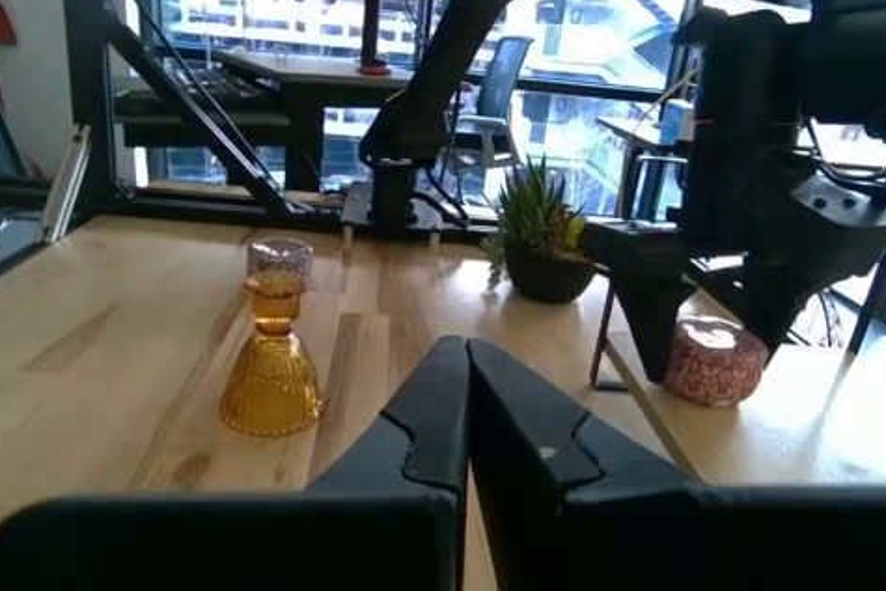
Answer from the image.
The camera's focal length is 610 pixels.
Seen from the gripper's frame, the fingertips reach the amber holder @ (271, 368) by moving 10.2 cm to the left, 14.6 cm down and 24.0 cm forward.
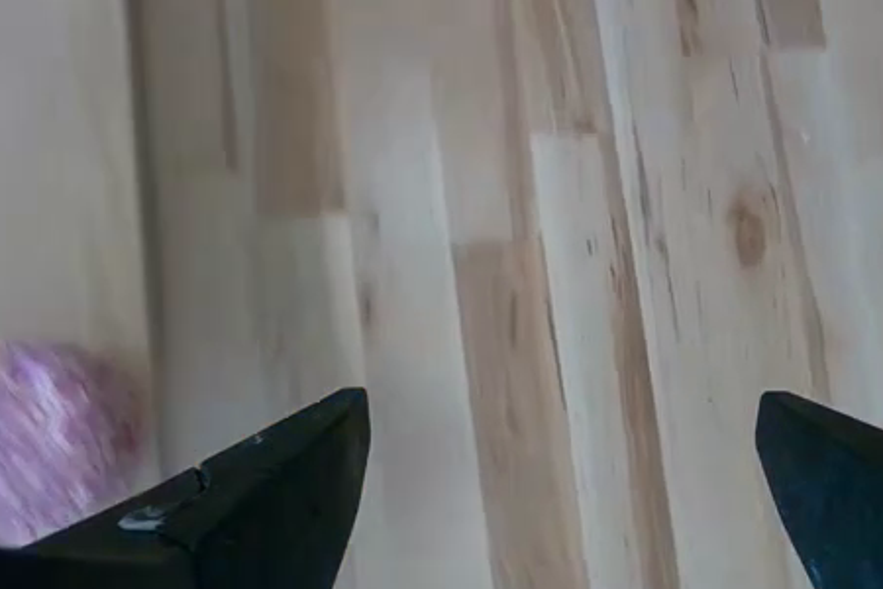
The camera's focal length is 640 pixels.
Seen from the gripper's frame, the fingertips reach the pink holder @ (2, 440) by moving 15.0 cm to the left, 3.5 cm down and 5.4 cm forward.
